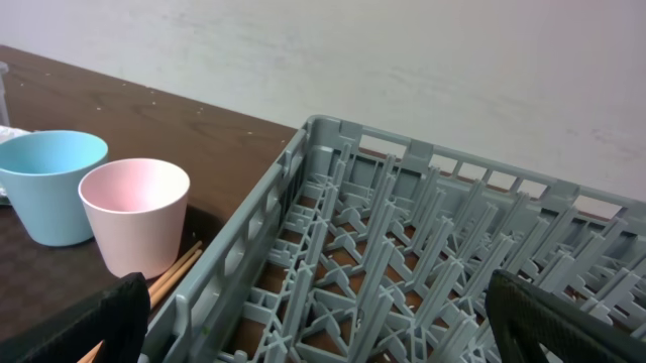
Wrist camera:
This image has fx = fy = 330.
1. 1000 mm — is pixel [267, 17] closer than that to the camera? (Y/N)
Y.
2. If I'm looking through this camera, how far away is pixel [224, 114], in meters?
Approximately 0.624 m.
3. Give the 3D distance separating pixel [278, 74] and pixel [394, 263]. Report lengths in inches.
Approximately 16.0 in.
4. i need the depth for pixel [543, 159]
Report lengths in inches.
Approximately 21.9 in.
